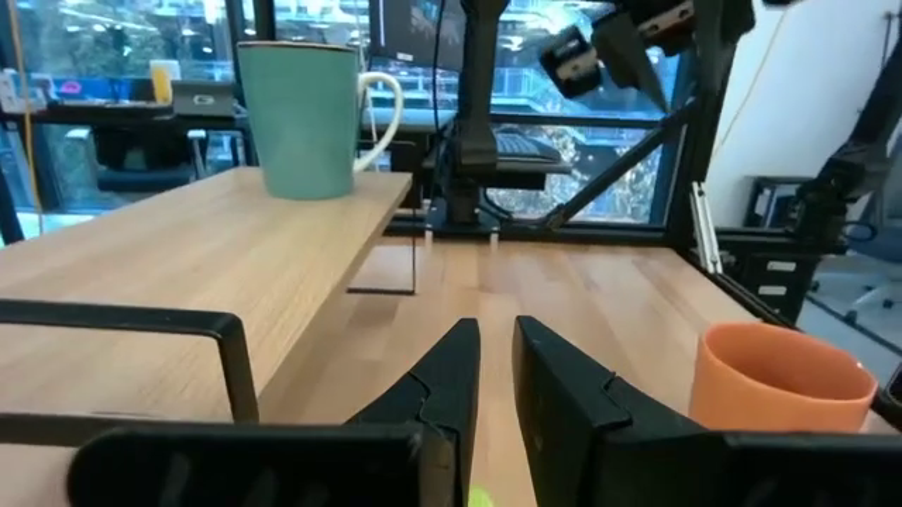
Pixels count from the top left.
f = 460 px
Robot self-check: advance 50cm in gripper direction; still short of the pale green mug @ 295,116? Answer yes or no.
no
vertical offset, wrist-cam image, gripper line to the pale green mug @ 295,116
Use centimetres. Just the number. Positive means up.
3.9
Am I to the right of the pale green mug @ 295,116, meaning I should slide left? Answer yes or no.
yes
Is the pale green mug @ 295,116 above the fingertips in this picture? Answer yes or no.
yes
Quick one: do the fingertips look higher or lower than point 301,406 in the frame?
higher
